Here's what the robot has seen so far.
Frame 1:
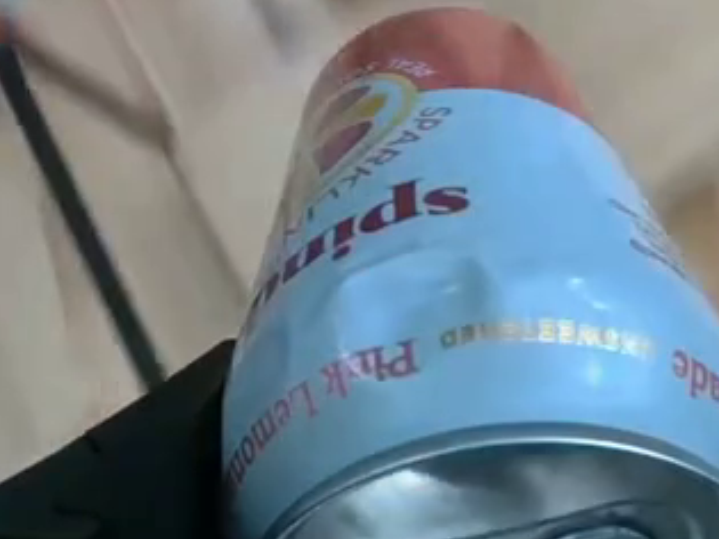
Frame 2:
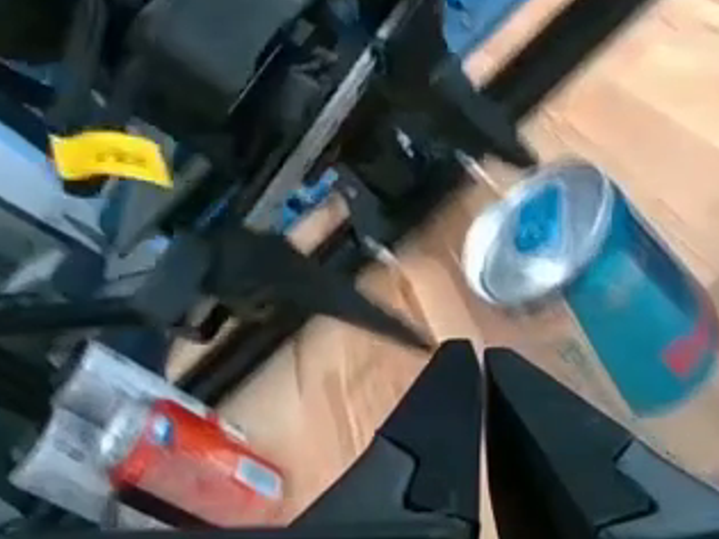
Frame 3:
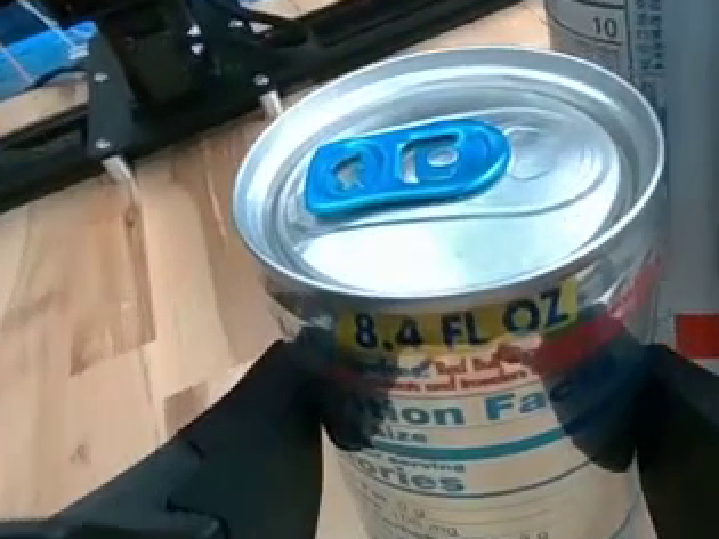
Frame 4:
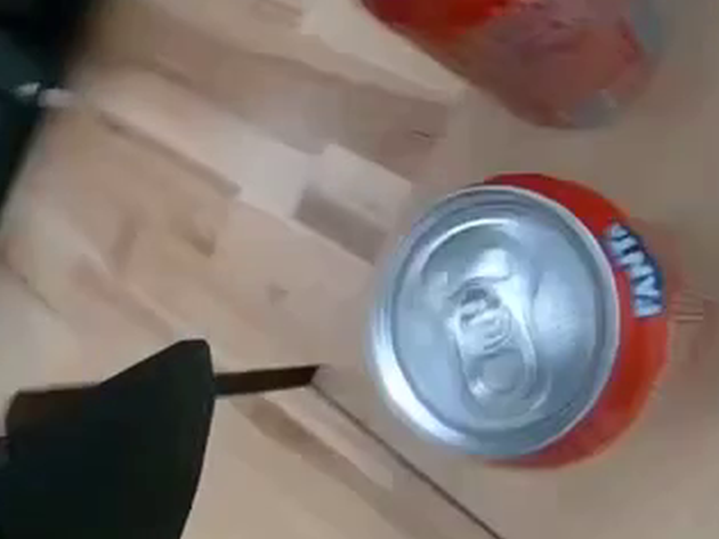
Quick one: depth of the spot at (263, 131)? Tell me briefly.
402 millimeters.
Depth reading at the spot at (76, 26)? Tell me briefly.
About 486 millimeters.
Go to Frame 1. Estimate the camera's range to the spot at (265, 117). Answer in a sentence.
It's about 439 millimeters away.
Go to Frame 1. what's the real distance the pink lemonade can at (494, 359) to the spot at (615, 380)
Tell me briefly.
Around 11 millimeters, point to point.
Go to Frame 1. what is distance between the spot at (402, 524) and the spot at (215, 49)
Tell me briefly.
Roughly 490 millimeters in a straight line.
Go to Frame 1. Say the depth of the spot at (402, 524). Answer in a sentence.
It's 70 millimeters away.
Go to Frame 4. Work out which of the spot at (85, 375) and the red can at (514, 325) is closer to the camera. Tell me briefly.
The red can at (514, 325), it seems.
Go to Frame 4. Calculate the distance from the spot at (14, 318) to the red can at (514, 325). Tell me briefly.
approx 436 millimeters
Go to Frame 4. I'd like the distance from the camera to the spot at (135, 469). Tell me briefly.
Roughly 85 millimeters from the viewpoint.
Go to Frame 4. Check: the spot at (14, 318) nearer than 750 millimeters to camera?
yes
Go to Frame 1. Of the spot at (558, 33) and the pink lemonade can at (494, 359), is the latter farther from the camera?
no
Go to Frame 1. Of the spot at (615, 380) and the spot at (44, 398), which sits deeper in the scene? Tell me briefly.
The spot at (44, 398), I'd say.
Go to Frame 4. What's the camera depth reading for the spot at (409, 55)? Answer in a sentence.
The depth is 356 millimeters.
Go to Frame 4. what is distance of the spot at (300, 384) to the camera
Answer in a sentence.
It's roughly 314 millimeters from the lens.
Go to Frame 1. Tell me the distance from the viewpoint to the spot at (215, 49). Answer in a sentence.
It's about 516 millimeters away.
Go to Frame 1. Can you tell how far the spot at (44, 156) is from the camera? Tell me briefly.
544 millimeters from the camera.
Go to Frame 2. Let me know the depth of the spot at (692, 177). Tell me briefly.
432 millimeters from the camera.
